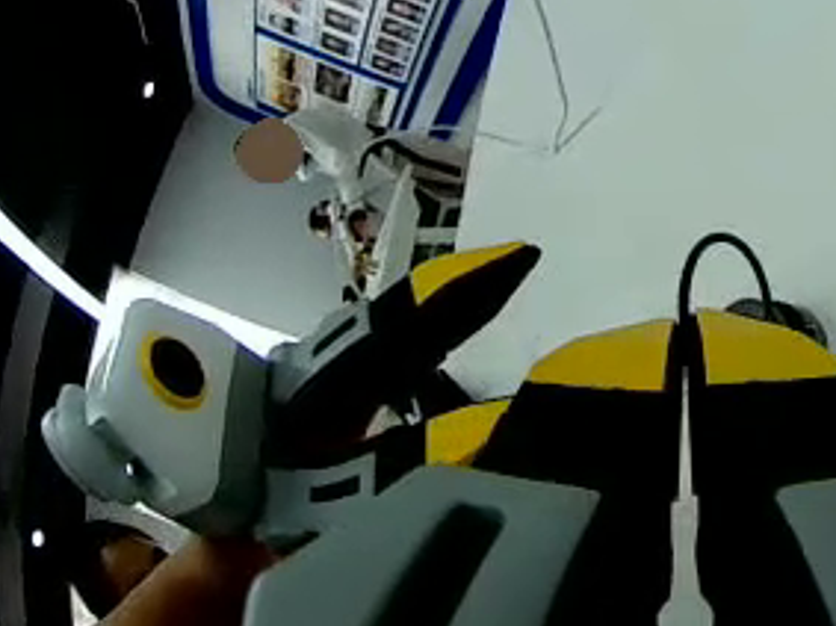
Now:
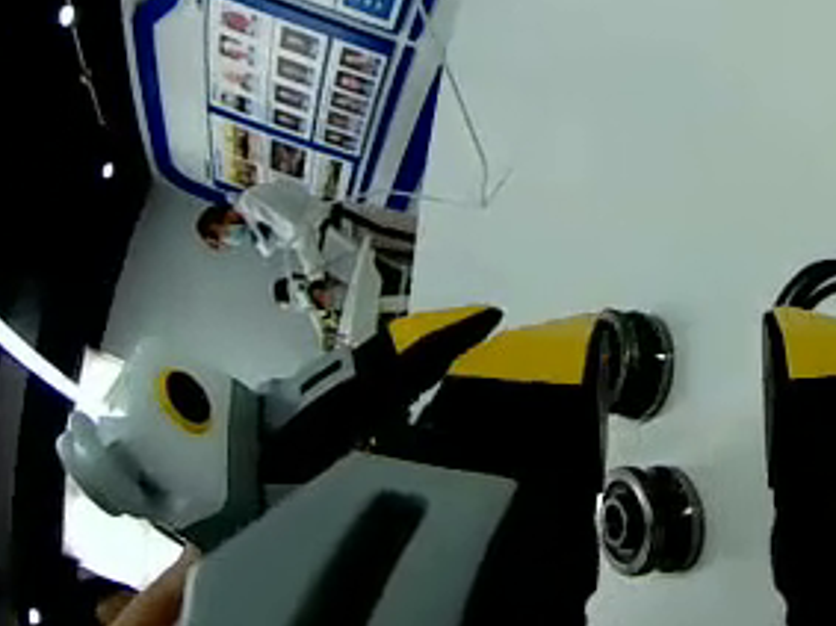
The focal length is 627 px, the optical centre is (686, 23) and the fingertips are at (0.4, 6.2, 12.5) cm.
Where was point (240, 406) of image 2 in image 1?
[244, 374]
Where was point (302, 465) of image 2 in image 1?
[320, 448]
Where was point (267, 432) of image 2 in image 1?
[274, 405]
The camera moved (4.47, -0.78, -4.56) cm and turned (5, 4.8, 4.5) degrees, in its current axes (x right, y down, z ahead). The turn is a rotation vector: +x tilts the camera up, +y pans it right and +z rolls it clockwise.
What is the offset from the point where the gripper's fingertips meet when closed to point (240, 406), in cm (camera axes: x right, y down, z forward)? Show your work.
In image 1: (244, 374)
Lens distortion: too large to triangulate
Estimated depth: about 17.4 cm
Right of the camera: about -18.6 cm
Down from the camera: about 16.0 cm
Offset = (right, down, depth) - fingertips = (-18.6, 16.0, 17.4) - (0.4, 6.2, 12.5) = (-19.0, 9.8, 4.9) cm
Would the fingertips close on that exact spot? no
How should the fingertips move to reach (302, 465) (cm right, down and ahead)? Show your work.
In image 1: (320, 448)
Lens distortion: too large to triangulate
Estimated depth: about 17.1 cm
Right of the camera: about -15.6 cm
Down from the camera: about 18.0 cm
Offset = (right, down, depth) - fingertips = (-15.6, 18.0, 17.1) - (0.4, 6.2, 12.5) = (-16.0, 11.8, 4.6) cm
Would the fingertips close on that exact spot? no
